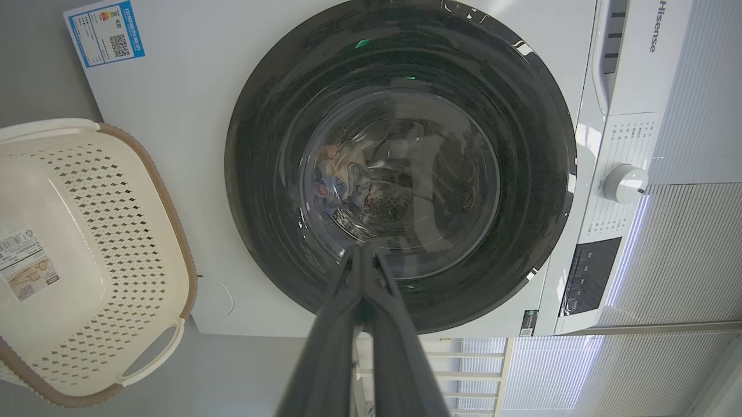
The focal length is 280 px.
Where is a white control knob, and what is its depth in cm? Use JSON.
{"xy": [625, 183], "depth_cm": 35.1}
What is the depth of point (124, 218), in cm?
38.7
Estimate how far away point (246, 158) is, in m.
0.363
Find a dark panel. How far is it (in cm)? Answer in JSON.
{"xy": [588, 274], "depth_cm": 42.3}
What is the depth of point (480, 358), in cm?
134.2
